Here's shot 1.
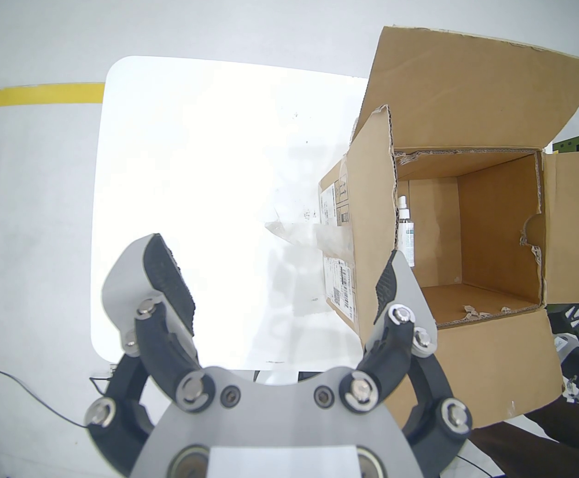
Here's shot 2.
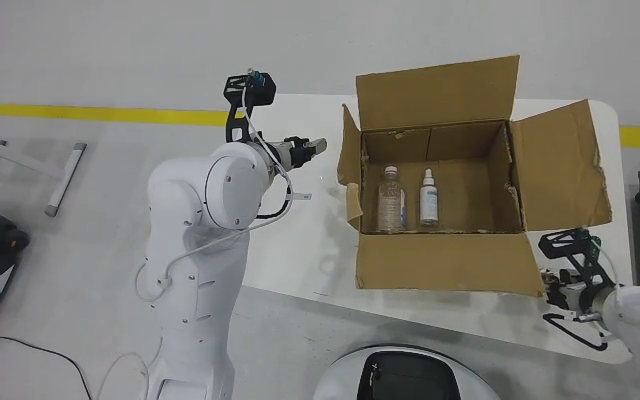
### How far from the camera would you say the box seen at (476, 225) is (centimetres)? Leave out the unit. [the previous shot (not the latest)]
42.4

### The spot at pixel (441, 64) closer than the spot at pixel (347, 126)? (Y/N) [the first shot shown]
Y

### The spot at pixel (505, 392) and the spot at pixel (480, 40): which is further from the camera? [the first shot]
spot at pixel (505, 392)

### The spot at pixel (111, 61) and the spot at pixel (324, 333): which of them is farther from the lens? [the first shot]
spot at pixel (111, 61)

